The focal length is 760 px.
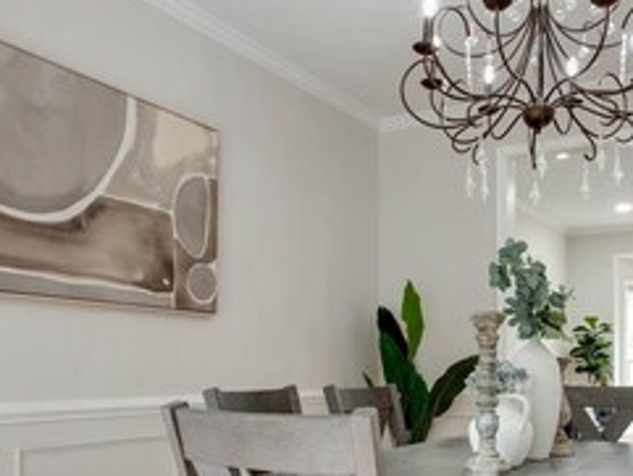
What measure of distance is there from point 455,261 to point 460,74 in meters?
1.14

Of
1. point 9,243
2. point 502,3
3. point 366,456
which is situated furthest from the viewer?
point 9,243

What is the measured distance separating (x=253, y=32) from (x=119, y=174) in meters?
1.11

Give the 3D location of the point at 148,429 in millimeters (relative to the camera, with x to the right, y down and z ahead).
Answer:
(-704, 818, 3194)

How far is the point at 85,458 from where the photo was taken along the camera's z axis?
2.93 metres

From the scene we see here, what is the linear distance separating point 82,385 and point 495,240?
2.63 m

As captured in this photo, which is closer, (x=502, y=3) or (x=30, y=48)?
(x=502, y=3)

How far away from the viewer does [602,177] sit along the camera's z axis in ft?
20.7

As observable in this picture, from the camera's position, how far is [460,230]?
469cm

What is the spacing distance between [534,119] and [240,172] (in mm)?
1841

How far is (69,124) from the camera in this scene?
2.98 m

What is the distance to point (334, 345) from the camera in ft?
14.6

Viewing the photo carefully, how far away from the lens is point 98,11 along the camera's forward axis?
10.6 feet

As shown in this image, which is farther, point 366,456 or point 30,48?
point 30,48

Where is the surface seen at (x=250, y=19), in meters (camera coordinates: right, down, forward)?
(-0.28, -0.97, 3.72)

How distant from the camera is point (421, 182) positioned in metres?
4.89

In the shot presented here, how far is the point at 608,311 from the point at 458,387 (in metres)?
4.85

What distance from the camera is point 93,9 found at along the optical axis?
10.5ft

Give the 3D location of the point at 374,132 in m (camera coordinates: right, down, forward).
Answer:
(0.39, -0.64, 5.04)

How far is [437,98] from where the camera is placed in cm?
466

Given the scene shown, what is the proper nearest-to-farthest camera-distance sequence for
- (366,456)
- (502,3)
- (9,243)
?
(366,456) → (502,3) → (9,243)

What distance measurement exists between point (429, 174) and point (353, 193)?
1.67 ft

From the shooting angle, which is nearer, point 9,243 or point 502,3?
point 502,3
